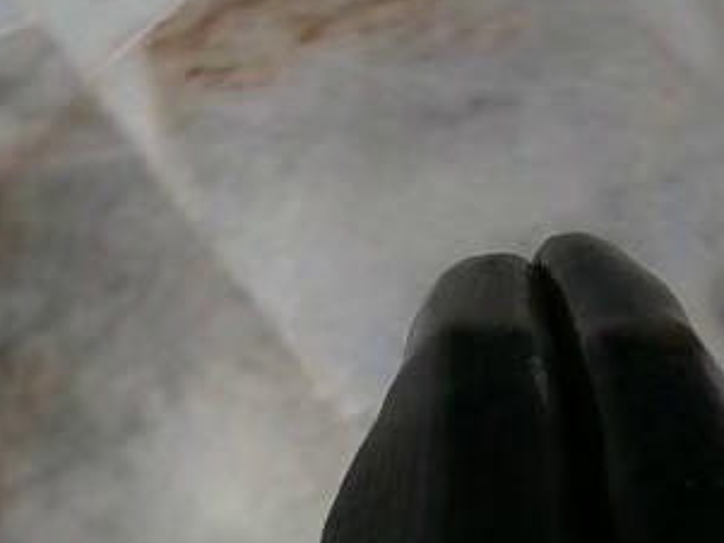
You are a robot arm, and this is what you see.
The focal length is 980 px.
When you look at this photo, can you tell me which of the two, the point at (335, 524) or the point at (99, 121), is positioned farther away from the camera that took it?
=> the point at (99, 121)
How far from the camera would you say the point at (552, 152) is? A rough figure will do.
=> 64 cm
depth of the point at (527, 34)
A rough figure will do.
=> 65 cm
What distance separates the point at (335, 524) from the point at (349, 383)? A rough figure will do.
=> 58 cm
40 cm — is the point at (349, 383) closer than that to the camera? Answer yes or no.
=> no
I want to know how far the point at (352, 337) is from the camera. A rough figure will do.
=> 65 cm
